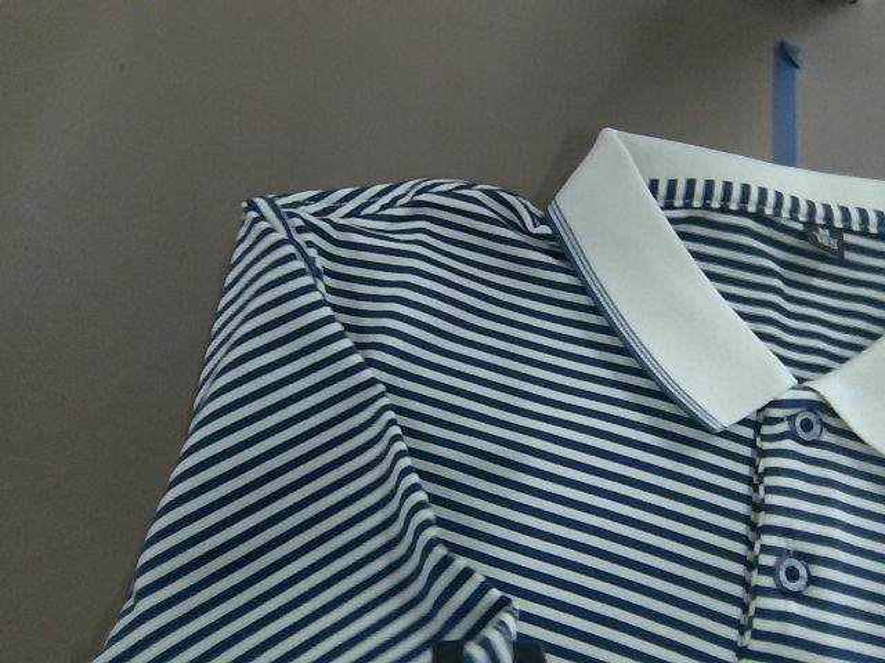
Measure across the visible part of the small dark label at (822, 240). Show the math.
Actual size: about 1.5 cm
Edge pixels: (807, 238), (844, 244)
Size in the image = sqrt((844 - 807)^2 + (244 - 238)^2) = 37 px
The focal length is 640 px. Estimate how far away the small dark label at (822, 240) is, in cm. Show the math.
Depth = focal length * actual size / size in the image = 640 * 1.5 / 37 = 25.9 cm
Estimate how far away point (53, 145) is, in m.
0.255
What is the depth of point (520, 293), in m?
0.236
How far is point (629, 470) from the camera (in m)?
0.215
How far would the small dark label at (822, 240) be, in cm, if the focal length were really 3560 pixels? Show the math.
Depth = focal length * actual size / size in the image = 3560 * 1.5 / 37 = 144.3 cm
